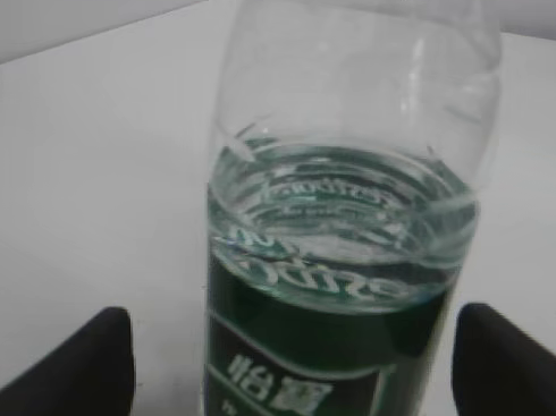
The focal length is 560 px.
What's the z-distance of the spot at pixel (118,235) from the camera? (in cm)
25.4 cm
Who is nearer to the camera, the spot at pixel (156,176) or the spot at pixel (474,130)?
The spot at pixel (156,176)
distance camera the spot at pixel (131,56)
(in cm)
45.7 cm
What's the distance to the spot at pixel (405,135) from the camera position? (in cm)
37.0 cm
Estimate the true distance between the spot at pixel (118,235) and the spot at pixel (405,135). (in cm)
20.4 cm
